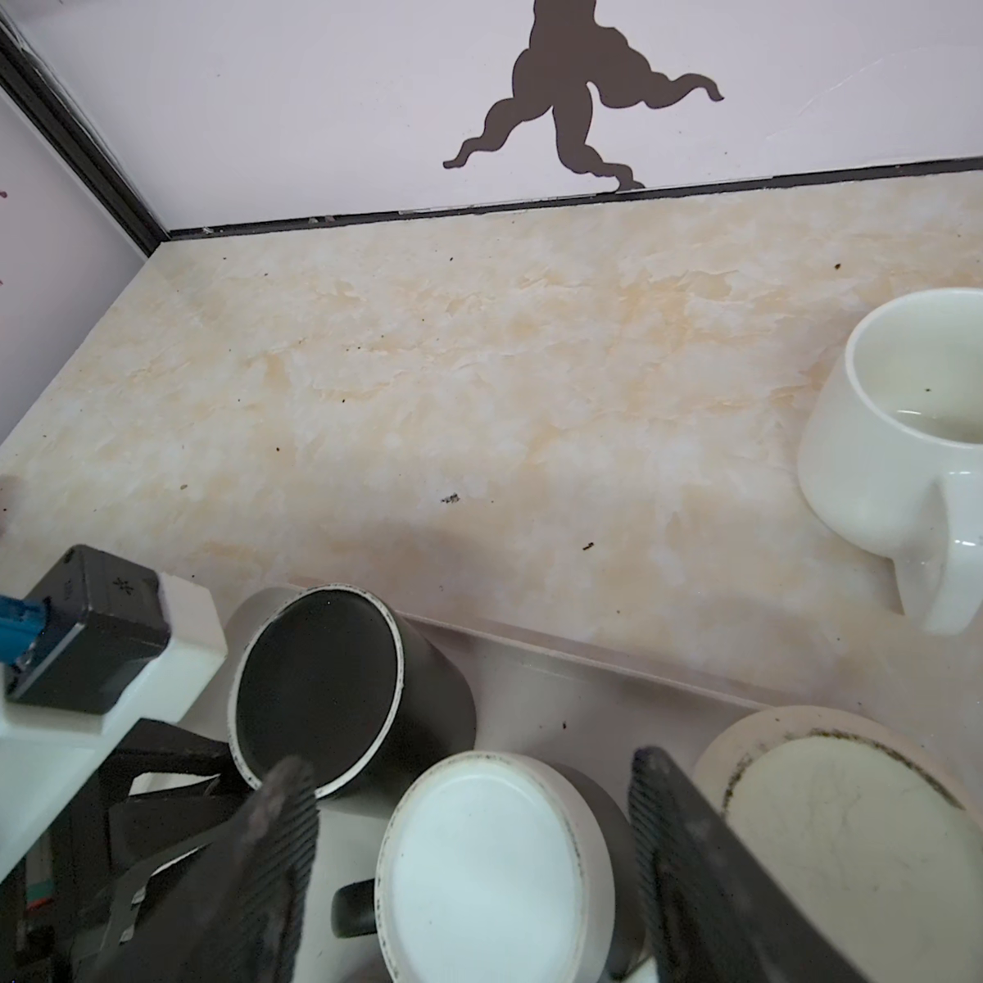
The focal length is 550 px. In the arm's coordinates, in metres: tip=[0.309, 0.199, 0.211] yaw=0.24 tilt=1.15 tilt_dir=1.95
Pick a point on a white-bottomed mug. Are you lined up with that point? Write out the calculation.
White-bottomed mug: at (488, 877)
Going straight down, the gripper lands at: (560, 840)
Gap right in the picture ~ -0.023 m
Gap up in the picture ~ -0.008 m
Picture right, in the arm's axes = (cos(yaw), sin(yaw)) = (cos(0.24), sin(0.24)) = (0.971, 0.238)
Picture up, in the arm's axes = (-sin(yaw), cos(yaw)) = (-0.238, 0.971)
Move = gap right * picture right + gap up * picture up = -0.023 * (0.971, 0.238) + (-0.008) * (-0.238, 0.971) = (-0.020, -0.013) m
New position = tip + move = (0.309, 0.199) + (-0.020, -0.013) = (0.289, 0.186) m
Distance to move = sqrt((-0.020)**2 + (-0.013)**2) = 0.024 m
Lined up (within 0.02 m)? 0.024 >= 0.02, so no
